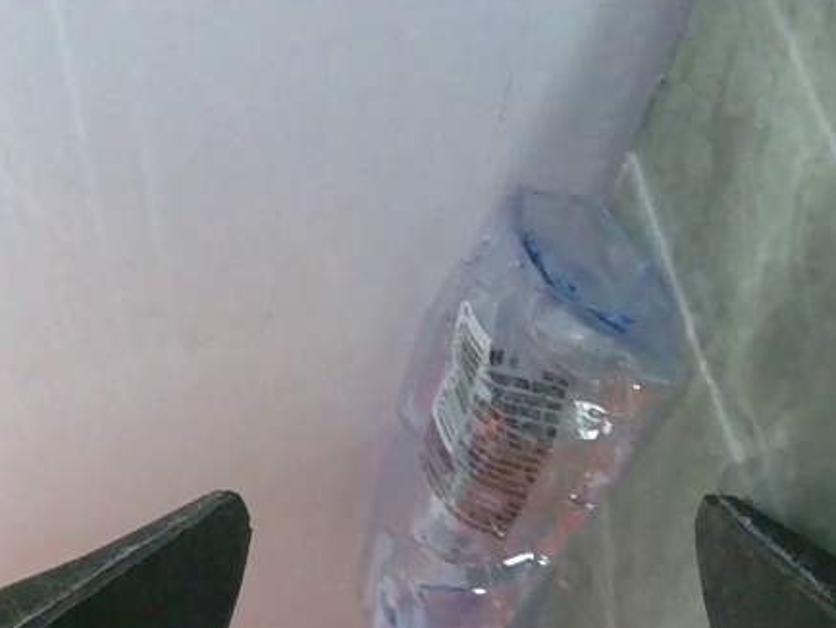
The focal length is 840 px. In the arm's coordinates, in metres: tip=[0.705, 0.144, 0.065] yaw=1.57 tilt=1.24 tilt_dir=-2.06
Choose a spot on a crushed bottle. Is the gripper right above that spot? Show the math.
Crushed bottle: pixel (544, 376)
Going straight down, the gripper lands at: (587, 489)
Offset right in the image ≈ -0.002 m
Offset up in the image ≈ 0.023 m
Image right, in the arm's axes = (cos(yaw), sin(yaw)) = (cos(1.57), sin(1.57)) = (0.001, 1.000)
Image up, in the arm's axes = (-sin(yaw), cos(yaw)) = (-1.000, 0.001)
Move = offset right × image right + offset up × image up = -0.002 × (0.001, 1.000) + 0.023 × (-1.000, 0.001) = (-0.023, -0.002) m
Target = tip + move = (0.705, 0.144) + (-0.023, -0.002) = (0.682, 0.142) m
Length of the move = √((-0.023)² + (-0.002)²) = 0.023 m
Lined up (within 0.02 m)? 0.023 ≥ 0.02, so no
